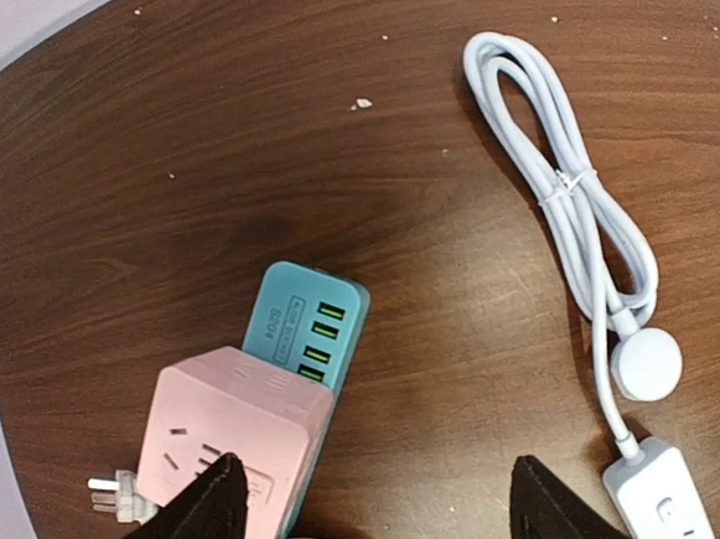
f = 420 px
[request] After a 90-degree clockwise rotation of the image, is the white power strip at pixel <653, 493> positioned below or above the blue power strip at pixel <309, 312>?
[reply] below
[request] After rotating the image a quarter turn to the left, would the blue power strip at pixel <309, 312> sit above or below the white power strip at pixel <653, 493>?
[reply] below
